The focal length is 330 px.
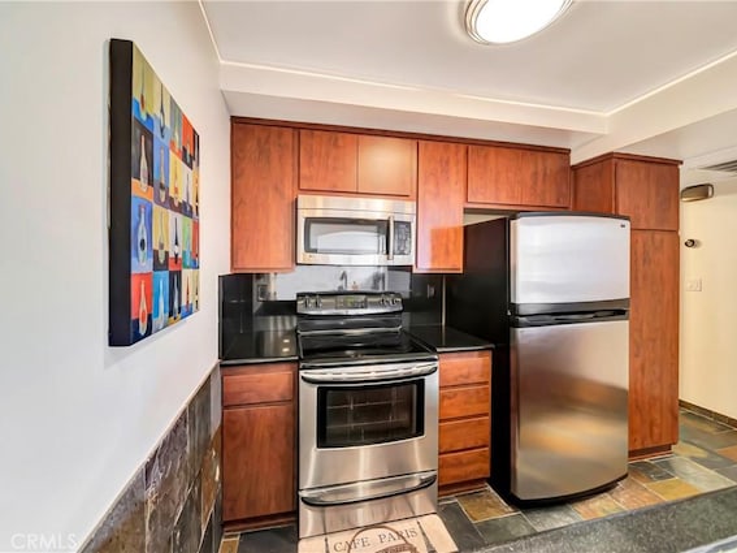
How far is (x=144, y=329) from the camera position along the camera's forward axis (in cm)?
76

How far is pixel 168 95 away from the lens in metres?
0.90

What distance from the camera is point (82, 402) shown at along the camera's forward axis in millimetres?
597

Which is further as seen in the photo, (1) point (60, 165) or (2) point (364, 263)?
(2) point (364, 263)

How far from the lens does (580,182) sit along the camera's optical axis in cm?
252

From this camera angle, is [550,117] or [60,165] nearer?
[60,165]

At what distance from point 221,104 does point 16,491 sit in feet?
5.65

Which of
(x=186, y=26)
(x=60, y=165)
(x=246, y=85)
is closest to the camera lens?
(x=60, y=165)

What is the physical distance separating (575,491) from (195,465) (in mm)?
2129

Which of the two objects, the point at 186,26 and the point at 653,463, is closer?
the point at 186,26

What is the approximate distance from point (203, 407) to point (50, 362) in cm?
95

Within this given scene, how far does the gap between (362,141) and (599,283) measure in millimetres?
1712

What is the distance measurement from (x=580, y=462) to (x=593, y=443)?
145mm

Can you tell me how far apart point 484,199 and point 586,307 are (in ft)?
3.12

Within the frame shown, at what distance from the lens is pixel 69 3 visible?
22.3 inches

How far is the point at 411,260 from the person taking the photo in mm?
2231

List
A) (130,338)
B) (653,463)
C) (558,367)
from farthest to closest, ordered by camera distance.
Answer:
(653,463)
(558,367)
(130,338)

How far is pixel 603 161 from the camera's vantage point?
7.68 ft

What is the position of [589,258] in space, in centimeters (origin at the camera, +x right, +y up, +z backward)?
(132, 11, -201)

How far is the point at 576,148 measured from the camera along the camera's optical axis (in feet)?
8.18

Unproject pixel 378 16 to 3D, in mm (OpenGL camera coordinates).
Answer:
(42, 1064, -1361)

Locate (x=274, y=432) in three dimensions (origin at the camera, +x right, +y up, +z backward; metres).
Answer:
(-0.50, -0.84, -1.78)

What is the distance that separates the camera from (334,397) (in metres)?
1.78
